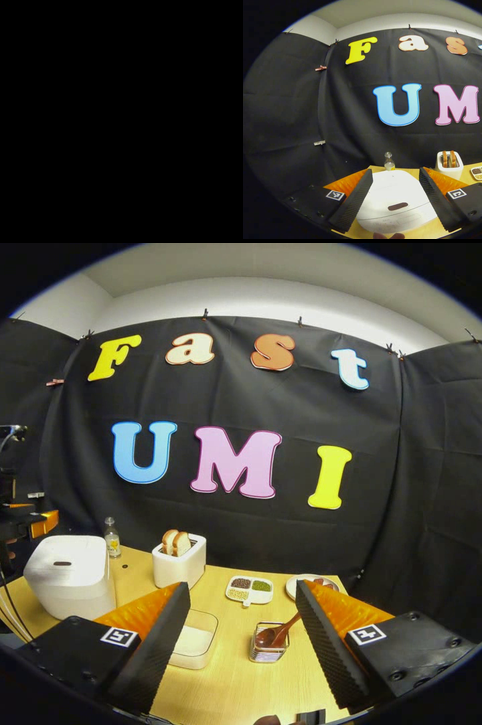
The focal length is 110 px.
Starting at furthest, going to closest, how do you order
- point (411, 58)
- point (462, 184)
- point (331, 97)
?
point (331, 97), point (411, 58), point (462, 184)

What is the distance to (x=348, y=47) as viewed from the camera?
785 mm

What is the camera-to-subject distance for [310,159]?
718 mm

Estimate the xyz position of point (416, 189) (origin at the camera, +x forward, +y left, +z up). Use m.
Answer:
(0.244, -0.157, -0.268)

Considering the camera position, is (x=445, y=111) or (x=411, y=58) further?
(x=411, y=58)

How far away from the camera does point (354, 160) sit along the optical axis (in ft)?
2.677

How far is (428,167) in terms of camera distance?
1.853 feet

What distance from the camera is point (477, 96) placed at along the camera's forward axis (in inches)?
14.76

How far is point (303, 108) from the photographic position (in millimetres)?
739

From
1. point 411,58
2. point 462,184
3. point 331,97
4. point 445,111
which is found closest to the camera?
point 462,184

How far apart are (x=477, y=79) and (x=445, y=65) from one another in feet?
0.898

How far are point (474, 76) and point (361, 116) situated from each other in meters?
0.906

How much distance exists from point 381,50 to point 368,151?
879 millimetres

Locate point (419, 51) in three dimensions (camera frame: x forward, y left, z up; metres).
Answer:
(0.539, -0.365, 0.569)

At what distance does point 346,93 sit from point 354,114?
0.198 metres

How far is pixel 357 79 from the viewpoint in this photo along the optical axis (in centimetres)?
75.3

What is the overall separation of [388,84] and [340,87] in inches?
15.27

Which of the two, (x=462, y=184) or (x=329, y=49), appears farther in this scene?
(x=329, y=49)

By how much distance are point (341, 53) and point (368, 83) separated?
0.497 meters

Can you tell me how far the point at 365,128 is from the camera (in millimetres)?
744

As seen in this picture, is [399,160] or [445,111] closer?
[445,111]

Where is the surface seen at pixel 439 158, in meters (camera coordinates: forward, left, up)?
(0.377, -0.354, -0.221)

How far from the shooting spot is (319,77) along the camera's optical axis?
2.827 ft
